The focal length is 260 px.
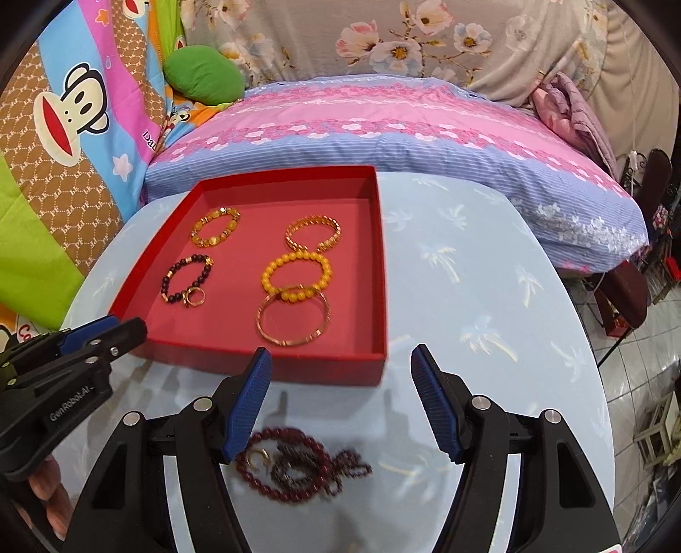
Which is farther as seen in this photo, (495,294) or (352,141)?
(352,141)

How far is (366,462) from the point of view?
144 mm

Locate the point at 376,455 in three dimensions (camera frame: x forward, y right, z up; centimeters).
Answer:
(14.7, 2.2, -11.1)

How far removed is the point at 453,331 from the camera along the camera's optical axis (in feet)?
0.66

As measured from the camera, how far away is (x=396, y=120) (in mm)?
472

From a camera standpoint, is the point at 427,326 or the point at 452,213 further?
the point at 452,213

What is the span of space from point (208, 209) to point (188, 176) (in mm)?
171

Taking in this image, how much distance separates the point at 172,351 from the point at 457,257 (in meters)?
0.27

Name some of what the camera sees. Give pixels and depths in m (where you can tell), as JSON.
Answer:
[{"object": "round table", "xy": [490, 297], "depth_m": 0.218}, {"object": "red tray", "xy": [381, 272], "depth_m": 0.188}, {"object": "thin gold bangle", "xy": [293, 319]}]

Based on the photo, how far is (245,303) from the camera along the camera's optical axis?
230 millimetres

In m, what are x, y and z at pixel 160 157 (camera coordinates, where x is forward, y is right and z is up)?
(0.456, -0.426, 0.302)

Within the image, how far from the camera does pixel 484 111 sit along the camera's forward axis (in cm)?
64.2

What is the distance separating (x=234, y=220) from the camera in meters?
0.30

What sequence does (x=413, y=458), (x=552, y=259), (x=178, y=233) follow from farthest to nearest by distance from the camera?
(x=552, y=259)
(x=178, y=233)
(x=413, y=458)

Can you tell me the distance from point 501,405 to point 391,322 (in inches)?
4.44

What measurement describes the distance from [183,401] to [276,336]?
0.324ft

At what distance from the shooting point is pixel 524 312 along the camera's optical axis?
0.20 metres

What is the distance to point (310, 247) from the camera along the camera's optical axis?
0.889ft
